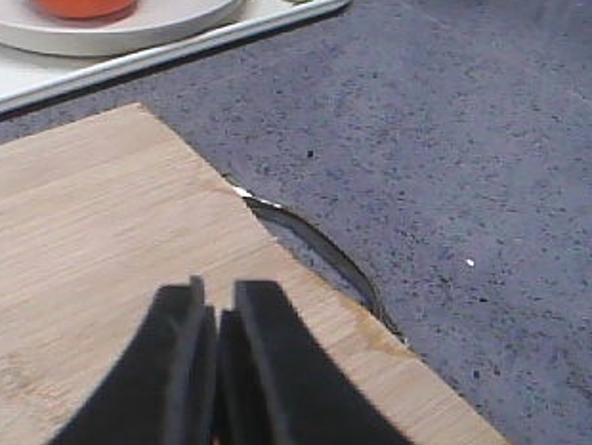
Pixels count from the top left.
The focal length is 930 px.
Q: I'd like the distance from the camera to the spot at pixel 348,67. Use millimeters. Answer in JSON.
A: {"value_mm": 508}
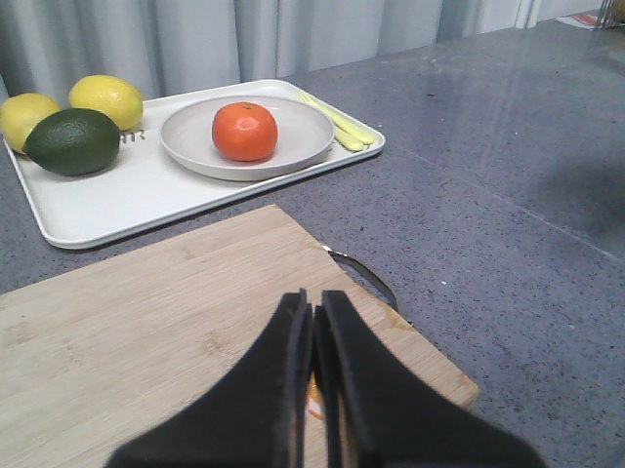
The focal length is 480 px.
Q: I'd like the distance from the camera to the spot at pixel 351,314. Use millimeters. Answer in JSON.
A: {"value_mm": 108}
